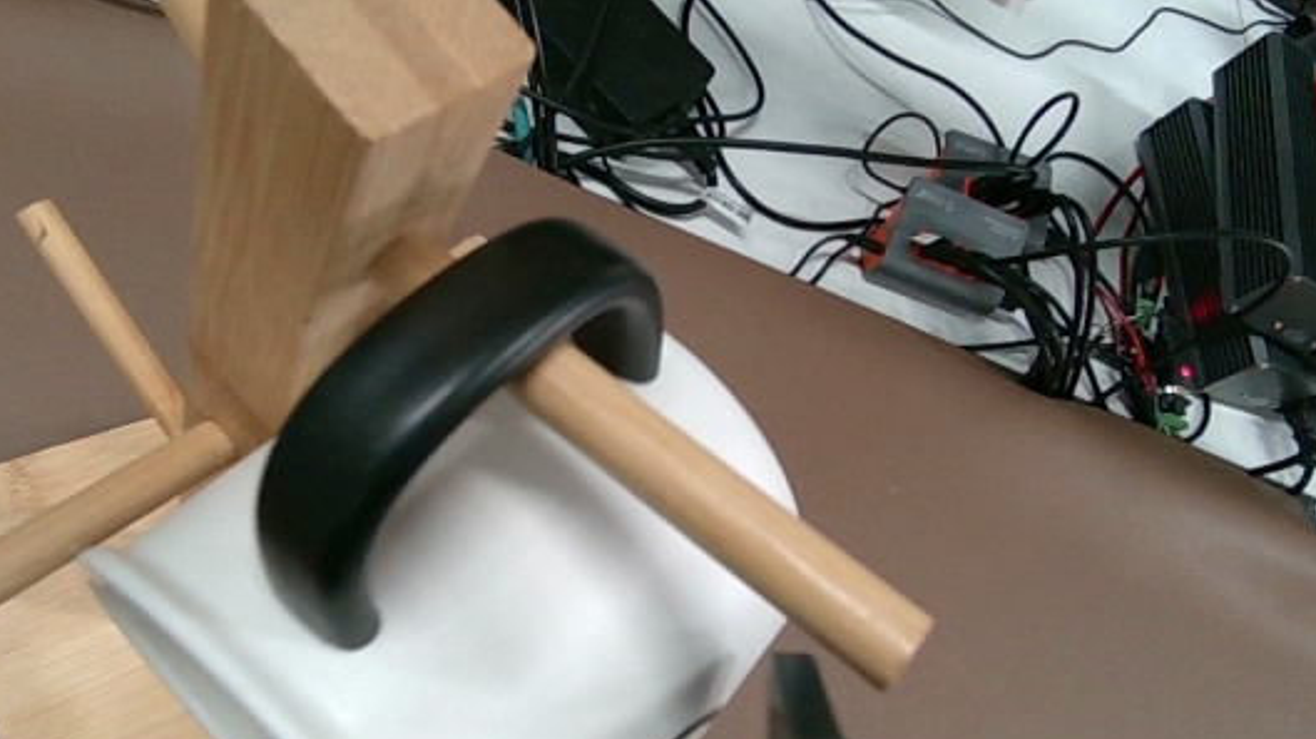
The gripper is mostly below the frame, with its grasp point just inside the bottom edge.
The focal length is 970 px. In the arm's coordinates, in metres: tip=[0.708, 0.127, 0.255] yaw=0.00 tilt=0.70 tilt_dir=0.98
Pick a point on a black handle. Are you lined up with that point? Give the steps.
Black handle: at (426, 411)
Going straight down, the gripper lands at: (594, 730)
Error right in the picture ~ -0.045 m
Error up in the picture ~ 0.024 m
Picture right, in the arm's axes = (cos(yaw), sin(yaw)) = (cos(0.00), sin(0.00)) = (1.000, 0.000)
Picture up, in the arm's axes = (-sin(yaw), cos(yaw)) = (0.000, 1.000)
Move = error right * picture right + error up * picture up = -0.045 * (1.000, 0.000) + 0.024 * (0.000, 1.000) = (-0.045, 0.024) m
Goal = tip + move = (0.708, 0.127) + (-0.045, 0.024) = (0.663, 0.151) m
Distance to move = sqrt((-0.045)**2 + 0.024**2) = 0.051 m
Lined up (within 0.02 m)? 0.051 >= 0.02, so no
